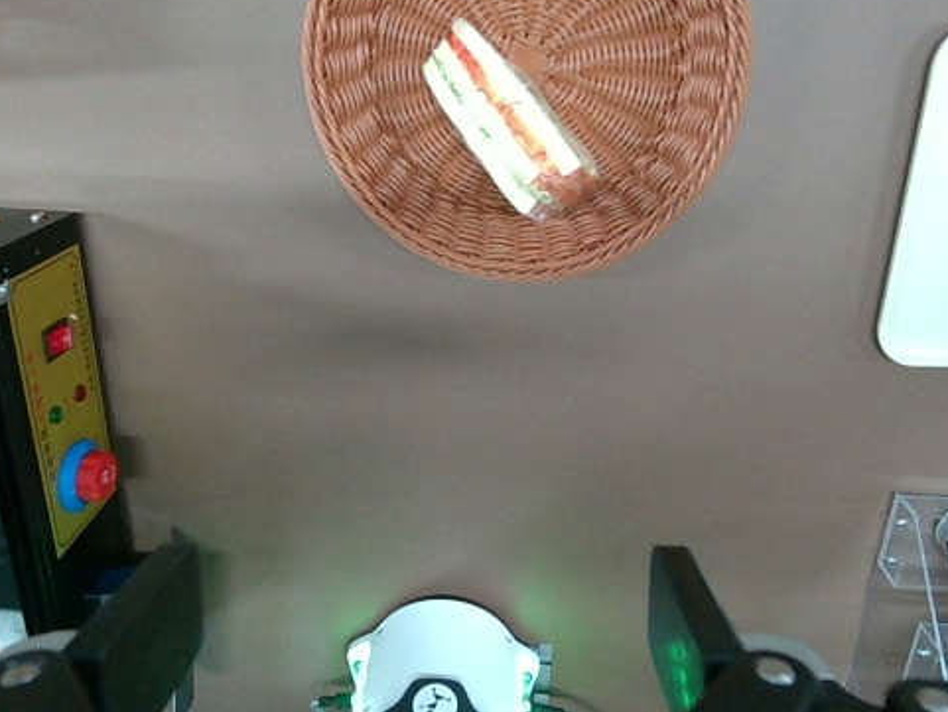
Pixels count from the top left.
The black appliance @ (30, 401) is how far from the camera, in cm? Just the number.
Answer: 54.9
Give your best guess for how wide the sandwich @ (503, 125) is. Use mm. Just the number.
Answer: 55
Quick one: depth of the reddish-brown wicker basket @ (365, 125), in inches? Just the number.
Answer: 21.6
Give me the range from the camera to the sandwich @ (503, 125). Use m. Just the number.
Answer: 0.478
